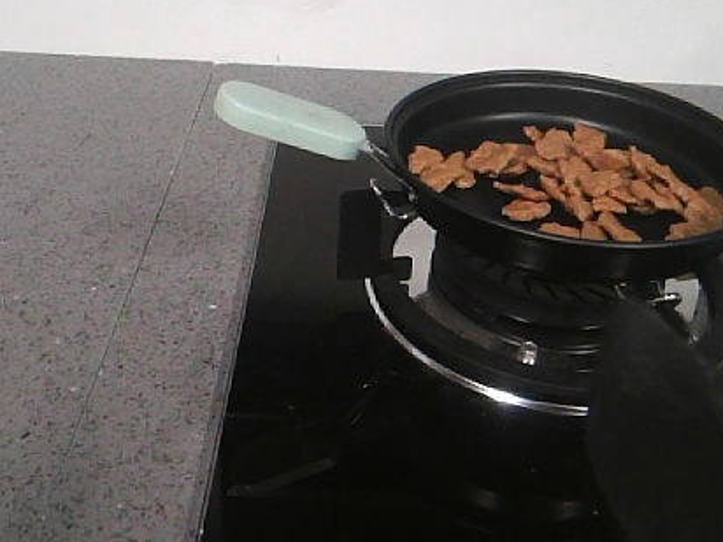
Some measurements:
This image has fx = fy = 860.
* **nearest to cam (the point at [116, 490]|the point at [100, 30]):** The point at [116, 490].
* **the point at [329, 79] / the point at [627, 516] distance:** 22.7 inches.
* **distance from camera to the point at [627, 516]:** 3.9 inches.
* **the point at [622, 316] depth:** 4.1 inches.
